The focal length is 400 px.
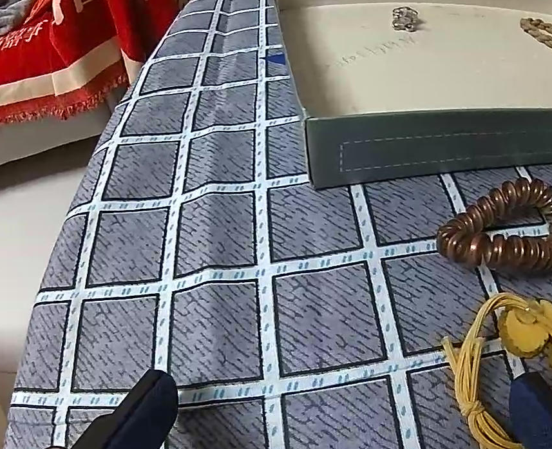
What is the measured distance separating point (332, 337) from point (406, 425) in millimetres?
37

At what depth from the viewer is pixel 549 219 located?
12.8 centimetres

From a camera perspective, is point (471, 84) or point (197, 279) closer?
point (197, 279)

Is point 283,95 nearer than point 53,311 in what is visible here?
No

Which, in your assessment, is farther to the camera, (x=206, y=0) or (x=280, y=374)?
(x=206, y=0)

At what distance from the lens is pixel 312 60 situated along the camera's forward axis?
22.2 cm

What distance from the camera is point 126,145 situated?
0.644 ft

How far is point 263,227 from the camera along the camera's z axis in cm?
15.5

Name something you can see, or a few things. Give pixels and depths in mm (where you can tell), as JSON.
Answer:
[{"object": "brown coil bracelet", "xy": [504, 236]}, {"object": "yellow cord charm", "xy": [525, 332]}, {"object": "grey tray", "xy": [516, 140], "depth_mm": 142}]

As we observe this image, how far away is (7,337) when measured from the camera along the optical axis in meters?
0.789

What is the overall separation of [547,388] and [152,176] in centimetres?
17.8

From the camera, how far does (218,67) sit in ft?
0.787

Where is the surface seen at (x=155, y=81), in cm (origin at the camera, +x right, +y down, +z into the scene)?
(-7.8, -9.0, 23.3)

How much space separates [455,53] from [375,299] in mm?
180

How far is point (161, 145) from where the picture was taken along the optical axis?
0.639 ft

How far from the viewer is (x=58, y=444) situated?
0.109 m

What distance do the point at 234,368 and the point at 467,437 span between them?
0.075 metres

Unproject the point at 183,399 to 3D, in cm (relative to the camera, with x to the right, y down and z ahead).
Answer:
(-3.1, 5.5, 11.7)
